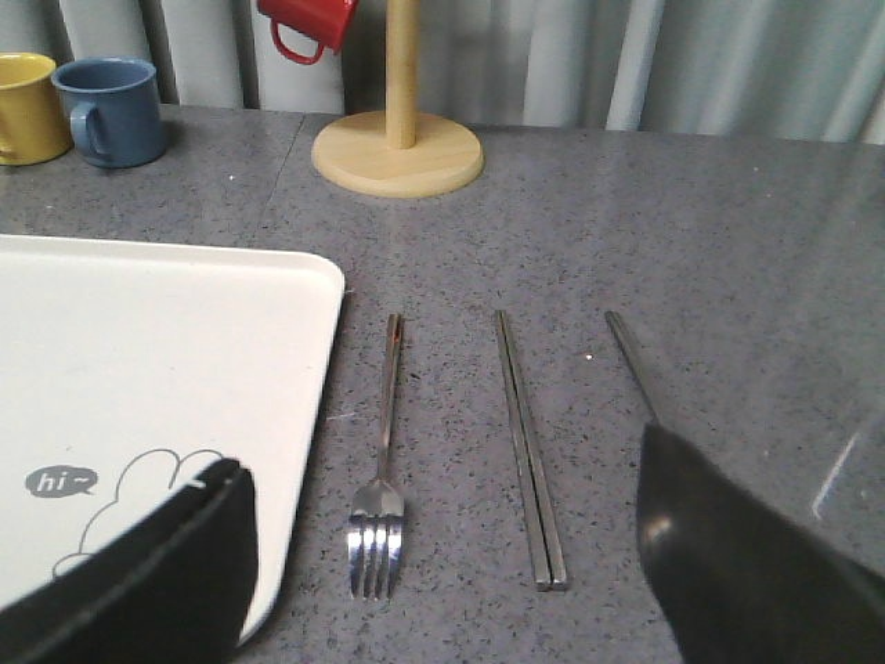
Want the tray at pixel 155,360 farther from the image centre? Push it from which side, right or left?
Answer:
right
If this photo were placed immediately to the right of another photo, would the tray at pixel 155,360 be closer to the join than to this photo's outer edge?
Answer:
yes
